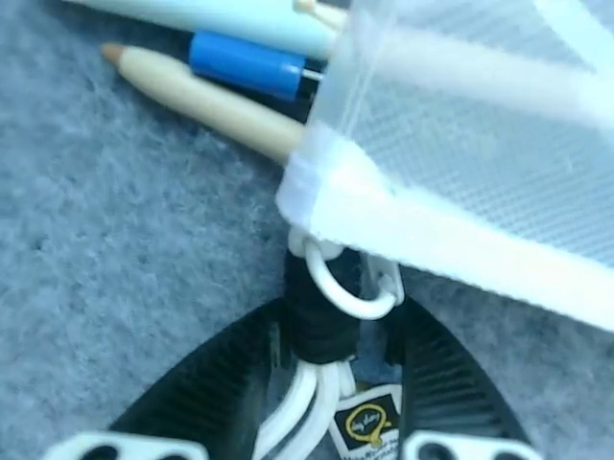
[request] Which one's further back, the pouch at (460, 126) or point (3, 295)? Reply in plain English.
[reply] Point (3, 295) is the farther one.
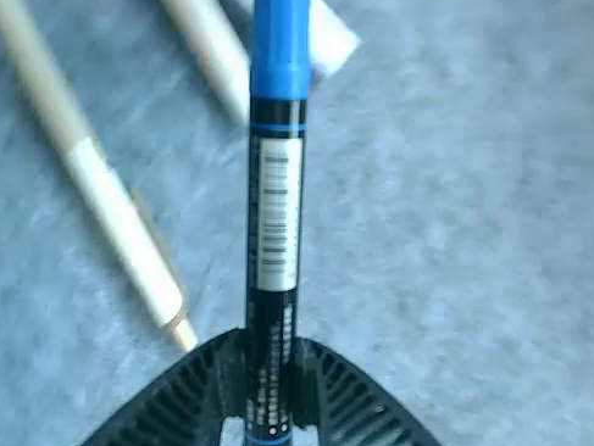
[request] Which one's further back, point (556, 229) or the blue pen at (278, 173)? Reply in plain English.
[reply] Point (556, 229) is the farther one.
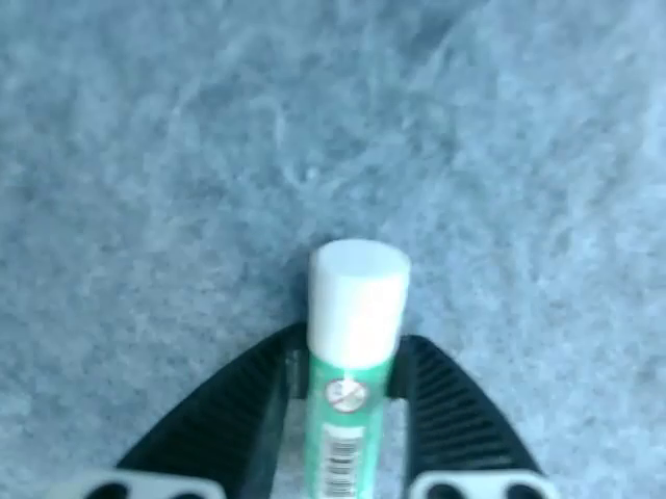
[request] Which one's further back, point (100, 204) or point (228, 460)? Reply in plain English.
[reply] Point (100, 204) is the farther one.
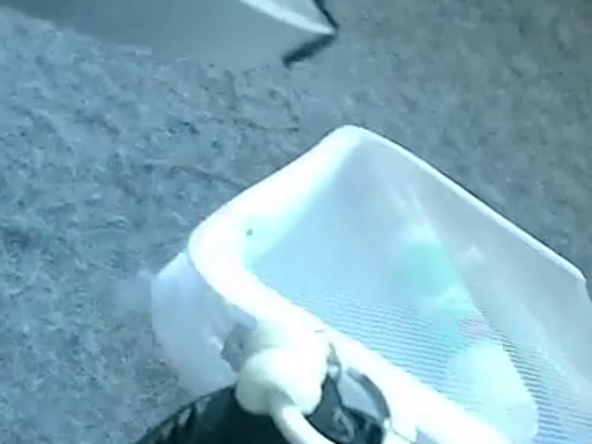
[request] Which one's further back, point (47, 146) or point (570, 169)? Reply in plain English.
[reply] Point (570, 169) is the farther one.
